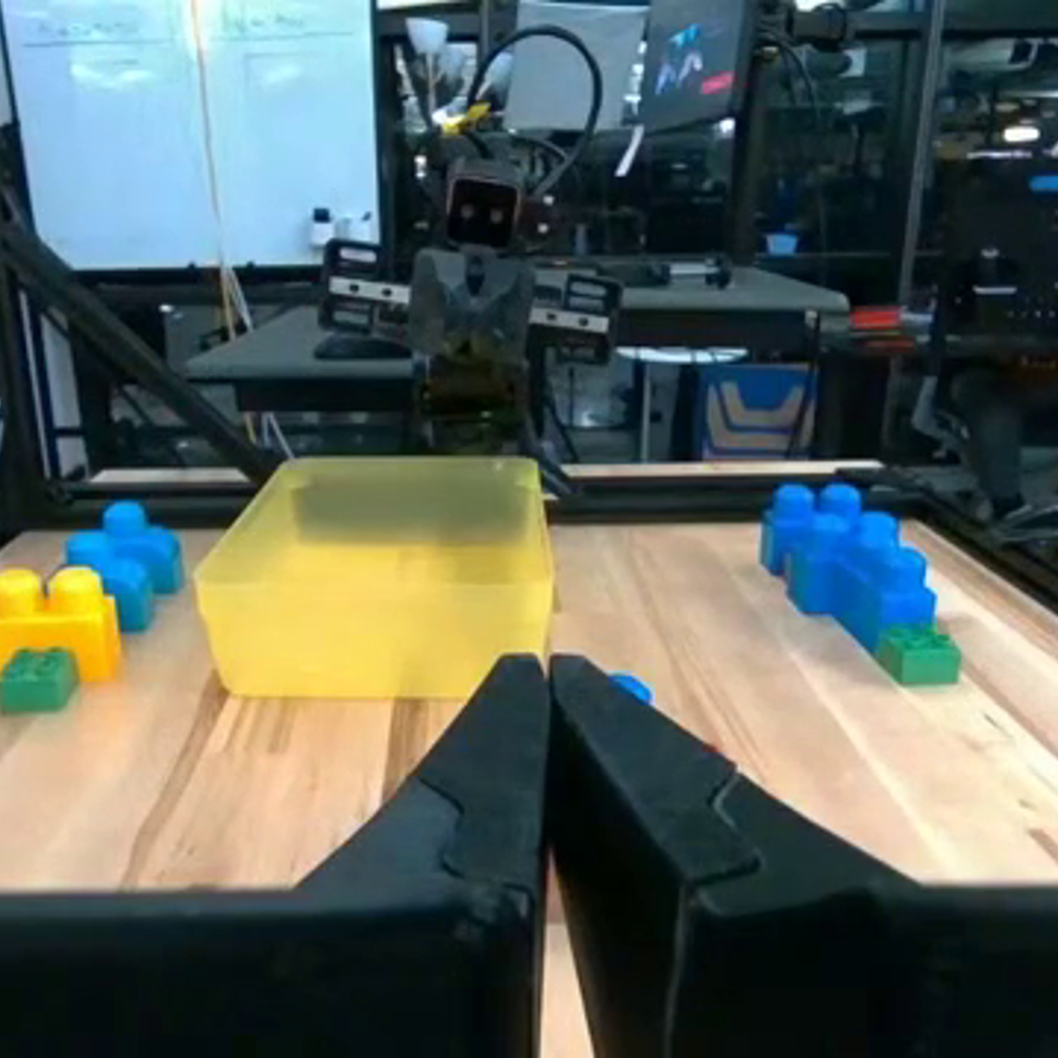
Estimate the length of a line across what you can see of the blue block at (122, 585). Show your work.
Physical size ~ 6.7 cm
Edges: (81, 533), (150, 621)
Size in pixels = sqrt((150 - 81)**2 + (621 - 533)**2) = 112 px
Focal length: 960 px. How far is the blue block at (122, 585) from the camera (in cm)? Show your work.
Depth = focal length * physical size / size in pixels = 960 * 6.7 / 112 = 57.4 cm
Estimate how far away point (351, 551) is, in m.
0.701
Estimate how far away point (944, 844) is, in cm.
38.4
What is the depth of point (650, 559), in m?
0.697
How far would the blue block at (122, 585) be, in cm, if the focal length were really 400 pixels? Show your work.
Depth = focal length * physical size / size in pixels = 400 * 6.7 / 112 = 23.9 cm
